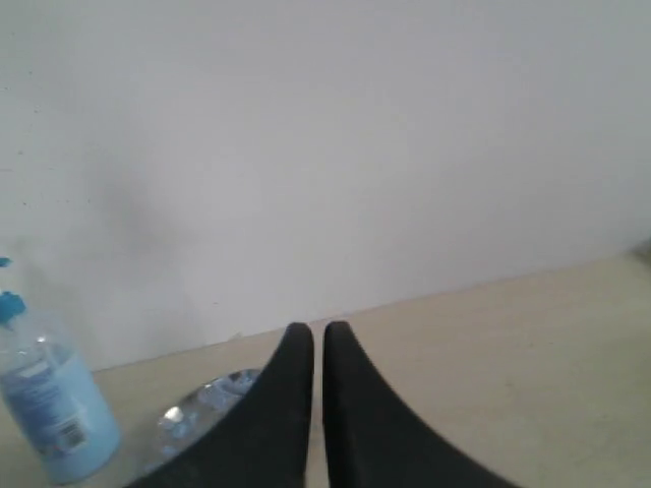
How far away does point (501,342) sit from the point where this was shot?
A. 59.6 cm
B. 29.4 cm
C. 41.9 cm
A.
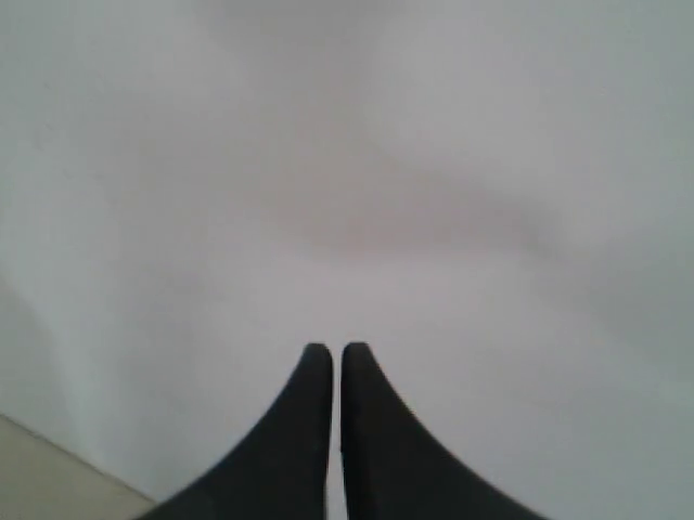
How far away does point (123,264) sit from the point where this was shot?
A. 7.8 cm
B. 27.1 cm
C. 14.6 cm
B.
